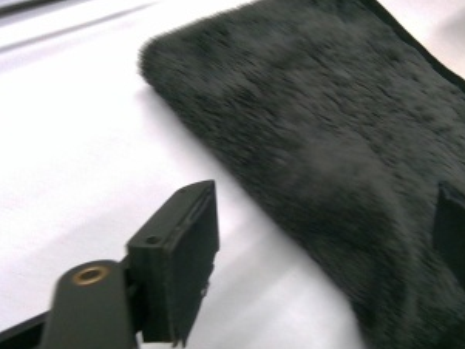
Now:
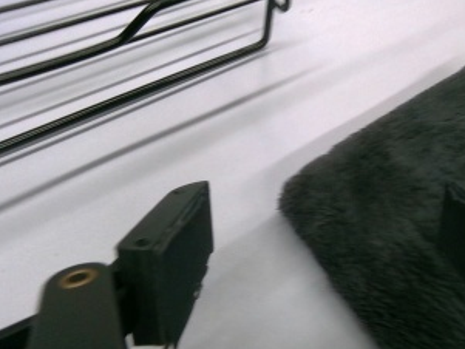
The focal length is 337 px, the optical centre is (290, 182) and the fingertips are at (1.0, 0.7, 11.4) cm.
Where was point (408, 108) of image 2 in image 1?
[247, 6]
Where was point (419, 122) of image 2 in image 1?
[257, 15]
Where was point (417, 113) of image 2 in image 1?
[256, 9]
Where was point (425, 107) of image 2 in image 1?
[264, 5]
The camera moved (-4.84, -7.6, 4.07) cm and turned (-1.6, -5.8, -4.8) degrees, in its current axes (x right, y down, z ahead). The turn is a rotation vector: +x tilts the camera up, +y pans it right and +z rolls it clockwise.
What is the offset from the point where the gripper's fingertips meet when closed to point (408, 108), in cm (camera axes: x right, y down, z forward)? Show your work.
Match in image 1: (247, 6)
Lens distortion: small
With the camera's turn undone = (247, 6) rotated by (1.6, 5.8, 4.8) degrees = (296, -7)
Parallax in y = -7 - 108 = -115 px
Pixels from centre = -7 - 182 = -189 px
Depth = (focal length * move down - pixels from centre * move ahead) / parallax = (337 * (-7.6) - (-189) * 4.07) / (-115) = (-2561.2 - (-769.23)) / (-115) = -1791.97 / (-115) = 15.6 cm
Right of the camera = (x - centre x) * depth / focal length = (408 - 290) * 15.6 / 337 = 5.5 cm
Down from the camera = (y - centre y) * depth / focal length = (108 - 182) * 15.6 / 337 = -3.4 cm
Offset = (right, down, depth) - fingertips = (5.5, -3.4, 15.6) - (1.0, 0.7, 11.4) = (4.5, -4.1, 4.2) cm
Would closing now pinch that exact spot? no
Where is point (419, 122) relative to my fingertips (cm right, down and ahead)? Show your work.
Match in image 1: (257, 15)
Lens distortion: small
With the camera's turn undone = (257, 15) rotated by (1.6, 5.8, 4.8) degrees = (306, 3)
Parallax in y = 3 - 122 = -119 px
Pixels from centre = 3 - 182 = -179 px
Depth = (focal length * move down - pixels from centre * move ahead) / parallax = (337 * (-7.6) - (-179) * 4.07) / (-119) = (-2561.2 - (-728.53)) / (-119) = -1832.67 / (-119) = 15.4 cm
Right of the camera = (x - centre x) * depth / focal length = (419 - 290) * 15.4 / 337 = 5.9 cm
Down from the camera = (y - centre y) * depth / focal length = (122 - 182) * 15.4 / 337 = -2.7 cm
Offset = (right, down, depth) - fingertips = (5.9, -2.7, 15.4) - (1.0, 0.7, 11.4) = (4.9, -3.4, 4.0) cm
Would closing now pinch that exact spot? no
